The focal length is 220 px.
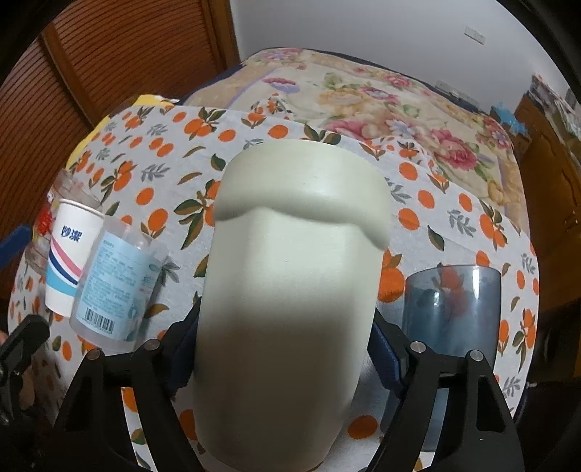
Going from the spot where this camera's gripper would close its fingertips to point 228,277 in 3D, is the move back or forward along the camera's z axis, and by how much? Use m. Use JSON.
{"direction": "back", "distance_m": 0.053}

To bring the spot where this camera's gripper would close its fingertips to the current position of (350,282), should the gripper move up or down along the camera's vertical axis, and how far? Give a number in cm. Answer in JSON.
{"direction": "up", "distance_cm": 2.2}

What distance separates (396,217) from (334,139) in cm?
9.7

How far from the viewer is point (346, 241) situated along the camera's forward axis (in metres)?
0.074

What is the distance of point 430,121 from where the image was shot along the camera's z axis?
62.5 centimetres

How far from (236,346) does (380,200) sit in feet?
0.246

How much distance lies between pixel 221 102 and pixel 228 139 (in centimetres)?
56.5

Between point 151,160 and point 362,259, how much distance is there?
23.6 centimetres

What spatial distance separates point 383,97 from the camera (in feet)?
2.194

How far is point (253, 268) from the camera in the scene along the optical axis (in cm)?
7.2

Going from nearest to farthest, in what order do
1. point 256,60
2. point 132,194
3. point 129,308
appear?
point 129,308
point 132,194
point 256,60

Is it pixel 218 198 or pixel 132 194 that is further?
pixel 132 194

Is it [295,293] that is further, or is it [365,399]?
[365,399]

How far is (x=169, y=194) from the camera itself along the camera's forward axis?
0.598 ft

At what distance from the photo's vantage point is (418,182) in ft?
0.584

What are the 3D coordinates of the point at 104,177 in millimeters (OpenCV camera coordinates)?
(-225, -79, 203)

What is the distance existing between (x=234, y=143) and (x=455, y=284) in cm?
21.4

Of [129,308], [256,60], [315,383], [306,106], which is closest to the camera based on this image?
[315,383]

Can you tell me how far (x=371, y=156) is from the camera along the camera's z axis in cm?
19.1

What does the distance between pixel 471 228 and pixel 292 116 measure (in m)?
0.589

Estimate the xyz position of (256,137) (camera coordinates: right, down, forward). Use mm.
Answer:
(-28, -103, 205)

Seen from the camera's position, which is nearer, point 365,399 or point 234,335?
point 234,335

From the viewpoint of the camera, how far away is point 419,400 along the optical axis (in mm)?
45

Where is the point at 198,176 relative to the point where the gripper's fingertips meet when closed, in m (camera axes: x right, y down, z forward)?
(-0.080, -0.095, 0.059)

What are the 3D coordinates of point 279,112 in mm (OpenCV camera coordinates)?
(-16, -366, 563)

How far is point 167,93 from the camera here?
0.694 metres

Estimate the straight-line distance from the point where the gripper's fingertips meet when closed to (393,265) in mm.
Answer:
83
